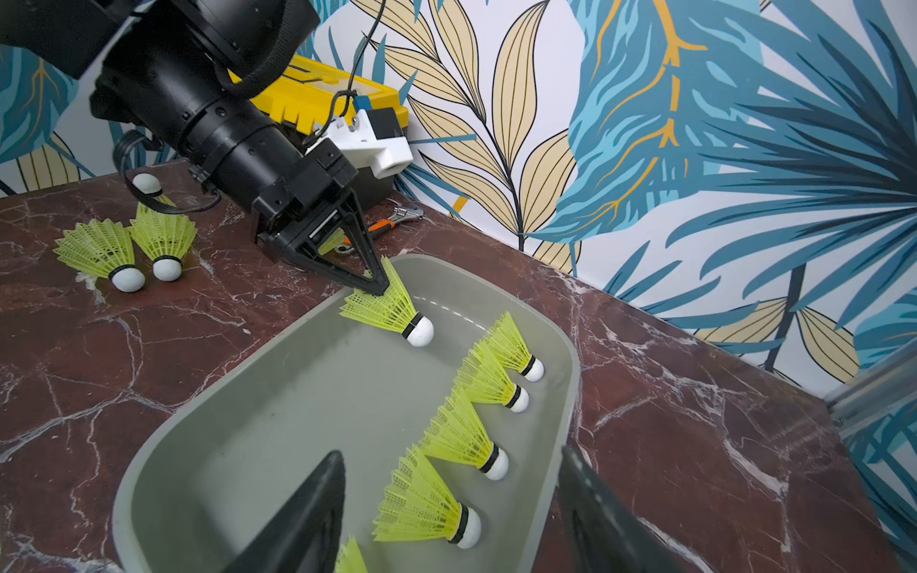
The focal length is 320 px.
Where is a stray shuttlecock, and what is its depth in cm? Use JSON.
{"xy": [456, 440], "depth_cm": 27.9}
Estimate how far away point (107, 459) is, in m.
0.258
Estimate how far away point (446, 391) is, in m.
0.356
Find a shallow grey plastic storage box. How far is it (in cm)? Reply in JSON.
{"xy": [339, 387], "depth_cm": 33.7}
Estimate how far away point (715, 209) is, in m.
0.469
